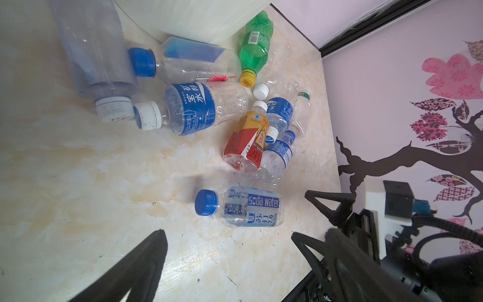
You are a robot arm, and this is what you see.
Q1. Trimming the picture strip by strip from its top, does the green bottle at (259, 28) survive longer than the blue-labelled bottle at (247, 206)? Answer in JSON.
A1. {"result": "no"}

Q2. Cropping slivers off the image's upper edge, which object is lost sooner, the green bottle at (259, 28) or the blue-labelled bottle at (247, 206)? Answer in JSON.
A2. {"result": "the green bottle"}

